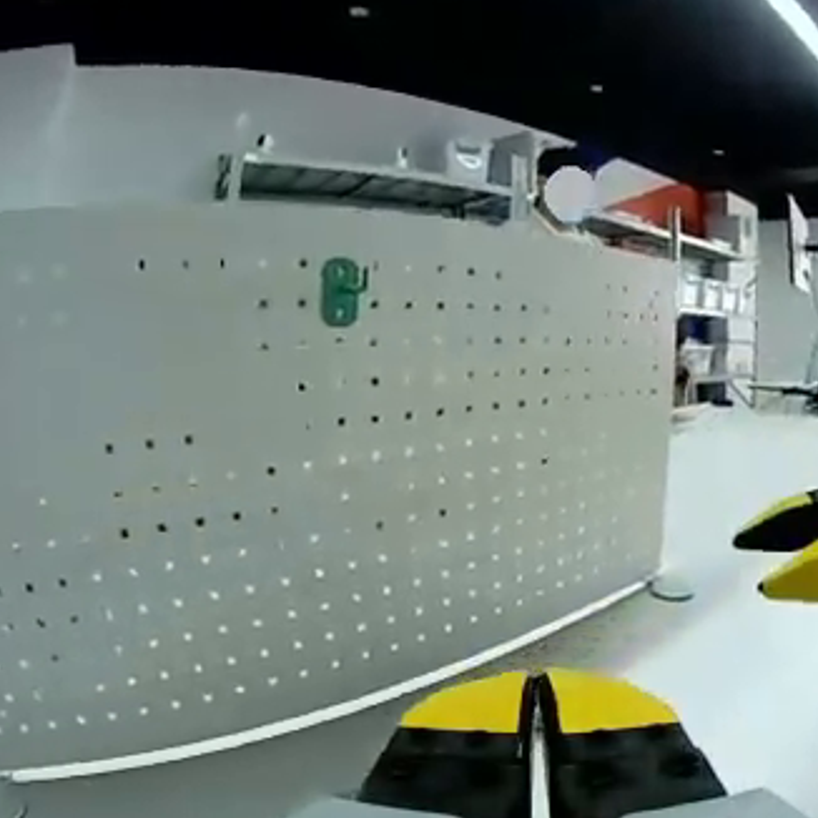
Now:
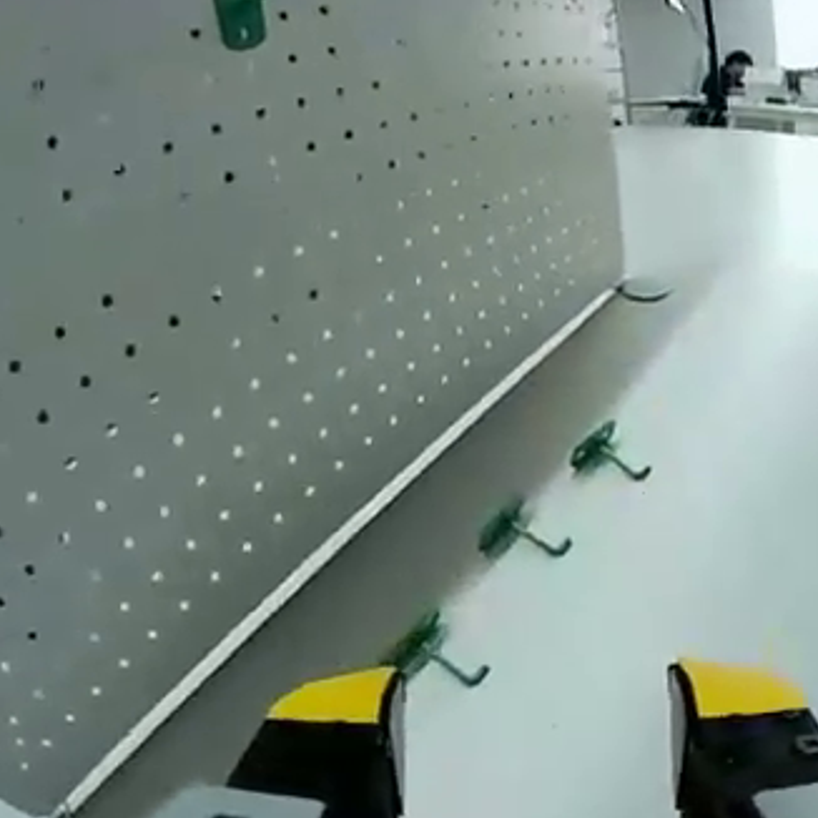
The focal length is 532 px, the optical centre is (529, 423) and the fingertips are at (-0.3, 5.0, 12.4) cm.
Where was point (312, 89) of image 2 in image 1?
[388, 370]
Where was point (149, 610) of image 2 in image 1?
[149, 694]
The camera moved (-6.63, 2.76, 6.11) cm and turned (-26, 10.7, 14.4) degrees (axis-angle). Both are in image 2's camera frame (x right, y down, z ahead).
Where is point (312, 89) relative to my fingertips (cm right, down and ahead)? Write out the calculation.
In image 1: (388, 370)
Lens distortion: too large to triangulate
Estimated depth: about 22.0 cm
Right of the camera: about -11.3 cm
Down from the camera: about -17.4 cm
From the fingertips = (right, down, depth) - fingertips = (-11.3, -17.4, 22.0) - (-0.3, 5.0, 12.4) = (-11.0, -22.4, 9.6) cm
Between the fingers? no
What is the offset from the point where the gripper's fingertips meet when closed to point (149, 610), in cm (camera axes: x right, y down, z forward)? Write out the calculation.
In image 1: (149, 694)
Lens distortion: too large to triangulate
Estimated depth: about 21.3 cm
Right of the camera: about -19.9 cm
Down from the camera: about 9.8 cm
From the fingertips = (right, down, depth) - fingertips = (-19.9, 9.8, 21.3) - (-0.3, 5.0, 12.4) = (-19.6, 4.8, 8.9) cm
Between the fingers? no
